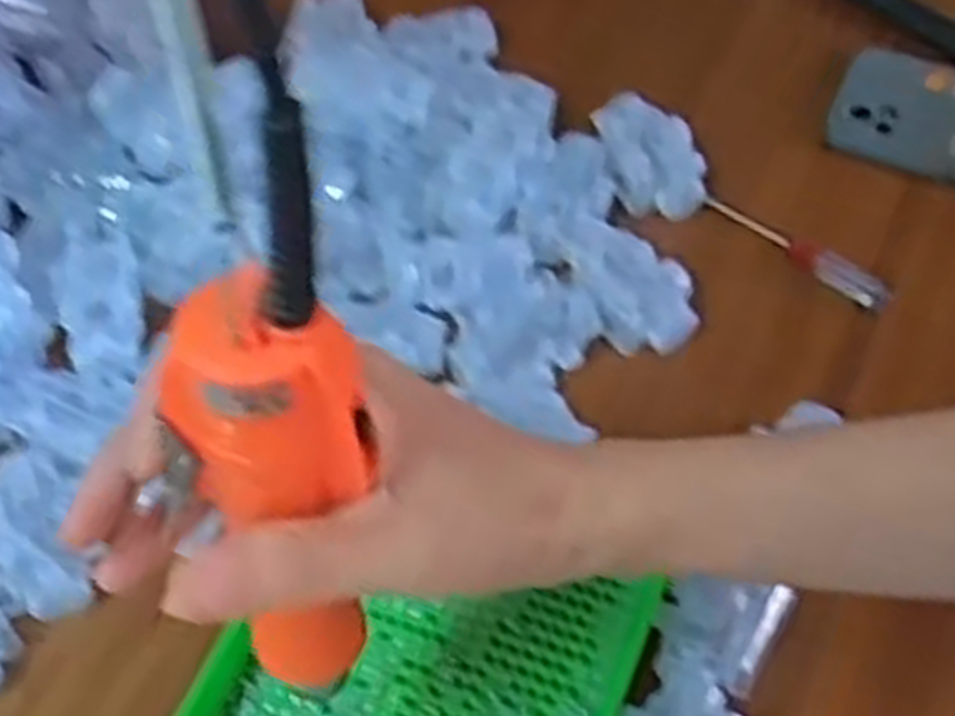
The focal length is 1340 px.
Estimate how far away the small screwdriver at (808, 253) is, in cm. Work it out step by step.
Edge pixels: (708, 195), (885, 304)
True size parallel to the image plane ~ 10.2 cm
Size in pixels = sqrt((885 - 708)**2 + (304 - 195)**2) = 208 px
Distance from the camera = focal length * true size / size in pixels = 1340 * 10.2 / 208 = 65.7 cm
